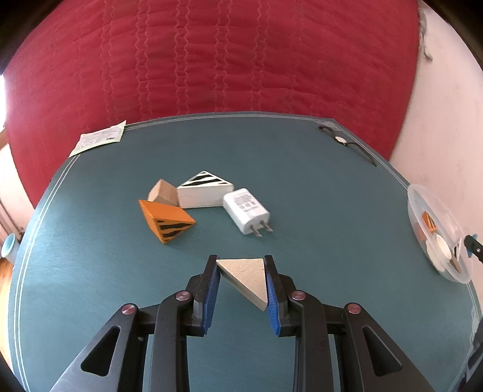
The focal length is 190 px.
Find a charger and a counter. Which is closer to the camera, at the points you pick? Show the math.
Charger: pixel (247, 210), depth ≈ 18.0 cm
Counter: pixel (91, 271), depth ≈ 13.5 cm
Depths: 13.5 < 18.0
Closer: counter
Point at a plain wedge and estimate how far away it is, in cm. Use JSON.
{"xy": [246, 279], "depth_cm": 9.8}
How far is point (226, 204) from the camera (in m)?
0.19
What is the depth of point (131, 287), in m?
0.13
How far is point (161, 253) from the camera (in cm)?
16.3
